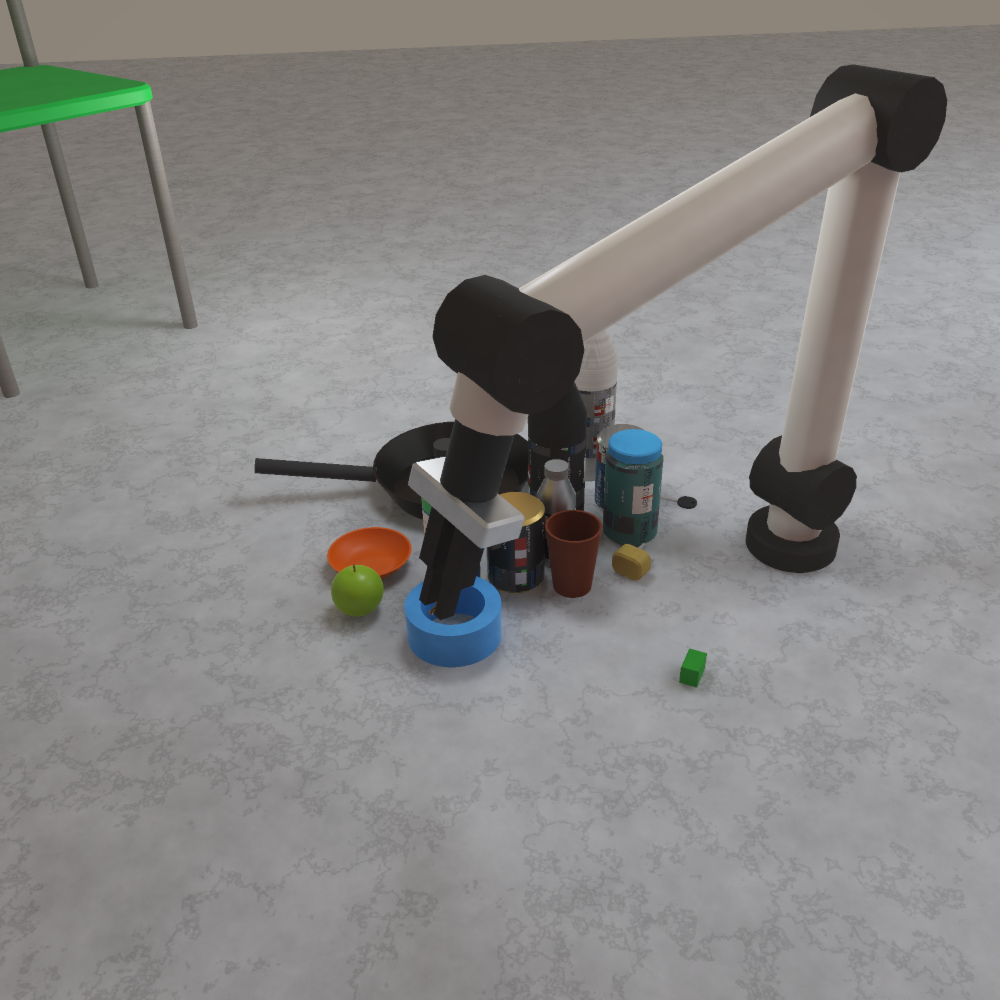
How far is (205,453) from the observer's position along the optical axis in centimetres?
150.8

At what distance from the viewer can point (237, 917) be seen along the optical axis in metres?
0.83

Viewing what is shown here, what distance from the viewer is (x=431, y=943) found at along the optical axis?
2.652 ft

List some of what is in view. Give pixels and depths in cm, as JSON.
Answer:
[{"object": "key", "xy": [683, 501], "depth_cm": 135.5}, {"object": "bowl", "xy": [370, 550], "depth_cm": 127.4}]

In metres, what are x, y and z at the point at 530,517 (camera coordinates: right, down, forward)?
(0.037, 0.021, 1.144)

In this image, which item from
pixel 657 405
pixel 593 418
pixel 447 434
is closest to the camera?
pixel 593 418

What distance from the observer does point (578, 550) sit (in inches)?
44.69

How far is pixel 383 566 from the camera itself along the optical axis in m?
1.24

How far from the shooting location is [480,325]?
2.484 feet

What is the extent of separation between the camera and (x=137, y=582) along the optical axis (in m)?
1.23

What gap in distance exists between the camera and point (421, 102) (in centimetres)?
378.2

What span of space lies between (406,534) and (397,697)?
1.021ft

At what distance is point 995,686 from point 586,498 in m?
0.57

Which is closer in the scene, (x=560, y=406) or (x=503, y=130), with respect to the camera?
(x=560, y=406)

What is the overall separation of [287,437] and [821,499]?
84.2cm

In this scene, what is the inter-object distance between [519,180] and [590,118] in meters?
0.86

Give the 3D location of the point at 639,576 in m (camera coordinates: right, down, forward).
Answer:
(0.177, 0.097, 1.201)

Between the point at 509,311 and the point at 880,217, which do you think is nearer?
the point at 509,311
